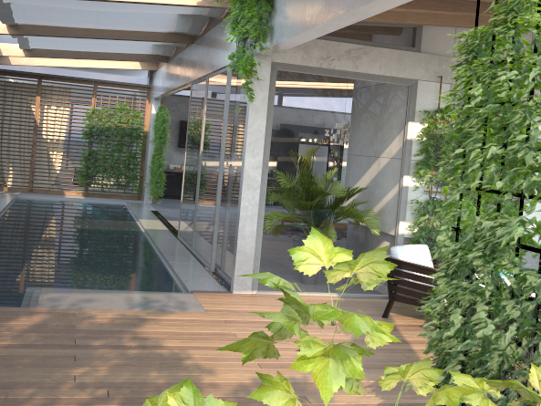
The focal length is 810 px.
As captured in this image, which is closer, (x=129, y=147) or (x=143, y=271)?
(x=143, y=271)

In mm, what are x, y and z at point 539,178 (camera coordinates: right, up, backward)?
(1129, 102, -3324)

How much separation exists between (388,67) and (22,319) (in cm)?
492

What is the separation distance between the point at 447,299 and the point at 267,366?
2.58 metres

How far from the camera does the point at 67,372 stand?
5762mm

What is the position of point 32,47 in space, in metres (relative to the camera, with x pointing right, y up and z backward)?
(-4.95, 3.24, -17.12)

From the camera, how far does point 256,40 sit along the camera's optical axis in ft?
27.8

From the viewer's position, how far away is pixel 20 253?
11.6m

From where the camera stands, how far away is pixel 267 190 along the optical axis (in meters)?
9.30

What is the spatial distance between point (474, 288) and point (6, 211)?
14.7 meters

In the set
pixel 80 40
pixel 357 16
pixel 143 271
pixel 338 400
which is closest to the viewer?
pixel 338 400

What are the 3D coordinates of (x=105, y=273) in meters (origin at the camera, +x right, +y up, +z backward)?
(-2.08, -0.88, -10.48)

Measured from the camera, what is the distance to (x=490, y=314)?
3.78 metres

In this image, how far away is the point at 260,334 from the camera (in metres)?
1.68

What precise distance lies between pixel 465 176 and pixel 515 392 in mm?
1169

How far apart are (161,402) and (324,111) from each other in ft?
26.0

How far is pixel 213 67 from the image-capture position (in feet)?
38.7

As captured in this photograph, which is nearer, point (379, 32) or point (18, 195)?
point (379, 32)

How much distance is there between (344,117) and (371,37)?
3.29 ft

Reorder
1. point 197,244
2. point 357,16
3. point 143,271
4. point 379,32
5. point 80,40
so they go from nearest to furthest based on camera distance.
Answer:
1. point 357,16
2. point 379,32
3. point 143,271
4. point 197,244
5. point 80,40

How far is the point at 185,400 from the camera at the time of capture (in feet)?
5.21

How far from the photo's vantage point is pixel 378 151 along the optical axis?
9.58 m
